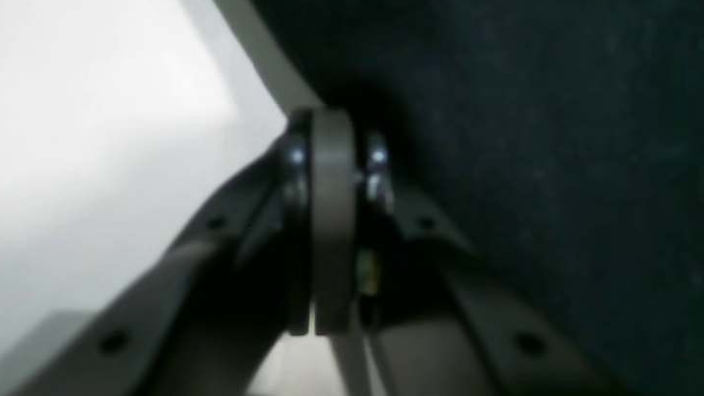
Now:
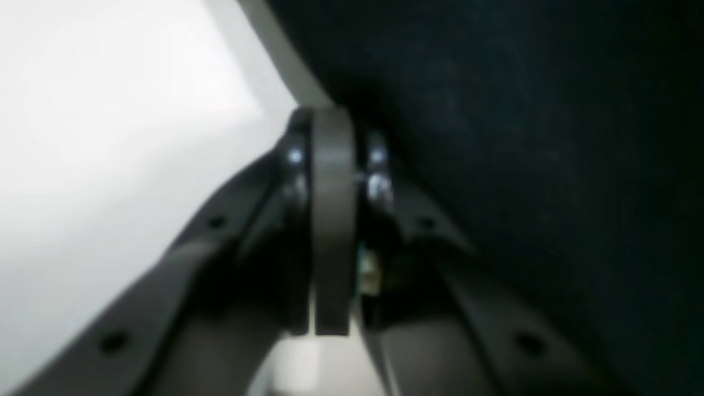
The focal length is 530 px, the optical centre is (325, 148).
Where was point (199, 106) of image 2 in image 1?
[177, 107]
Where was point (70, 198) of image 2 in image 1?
[44, 196]
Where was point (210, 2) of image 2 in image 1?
[189, 5]
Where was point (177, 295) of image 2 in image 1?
on the gripper
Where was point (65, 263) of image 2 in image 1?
[38, 262]
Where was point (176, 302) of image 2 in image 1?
on the gripper
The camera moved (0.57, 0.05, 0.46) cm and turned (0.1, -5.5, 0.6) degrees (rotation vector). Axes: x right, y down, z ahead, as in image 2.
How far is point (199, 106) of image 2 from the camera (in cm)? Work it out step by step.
Same point in image 1: (177, 107)
Lens distortion: small
With the camera's turn undone = (177, 107) rotated by (-0.1, 5.5, -0.6) degrees = (230, 110)
Shift in x = 230 - 199 = 31 px
Pixels from centre = 230 - 325 = -95 px
Depth = (focal length · move right - pixels from centre · move ahead) / shift = (530 · 0.57 - (-95) · 0.46) / 31 = (302.1 - (-43.7)) / 31 = 345.8 / 31 = 11.2 cm
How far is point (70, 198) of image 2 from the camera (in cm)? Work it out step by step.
Same point in image 1: (44, 196)
Lens distortion: small
With the camera's turn undone = (44, 196) rotated by (-0.1, 5.5, -0.6) degrees = (107, 197)
Shift in x = 107 - 70 = 37 px
Pixels from centre = 107 - 325 = -218 px
Depth = (focal length · move right - pixels from centre · move ahead) / shift = (530 · 0.57 - (-218) · 0.46) / 37 = (302.1 - (-100.28)) / 37 = 402.38 / 37 = 10.9 cm
